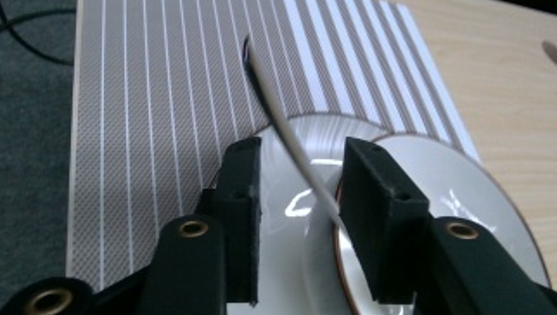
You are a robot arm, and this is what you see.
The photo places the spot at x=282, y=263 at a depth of 20.2 cm.
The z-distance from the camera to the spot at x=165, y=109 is 22.3 cm.
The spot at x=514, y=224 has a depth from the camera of 18.9 cm.
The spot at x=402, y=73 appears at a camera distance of 33.2 cm.
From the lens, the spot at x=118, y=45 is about 23.1 cm away.
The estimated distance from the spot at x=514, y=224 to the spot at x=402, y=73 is 17.9 cm.
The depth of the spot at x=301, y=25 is 31.0 cm.
